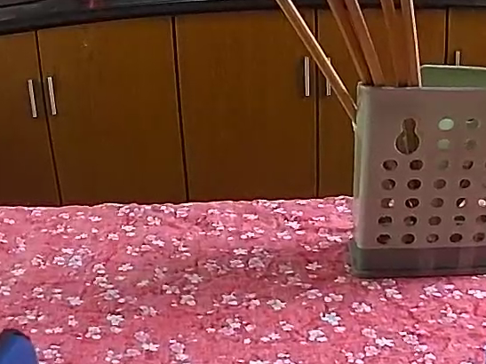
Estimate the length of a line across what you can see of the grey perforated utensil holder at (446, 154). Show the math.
Physical span ~ 15.8 cm
Opposite edges: (445, 274), (454, 65)
Span in the image = sqrt((454 - 445)**2 + (274 - 65)**2) = 209 px
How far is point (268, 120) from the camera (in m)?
1.532
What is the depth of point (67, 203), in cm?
157.5
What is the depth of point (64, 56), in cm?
140.7
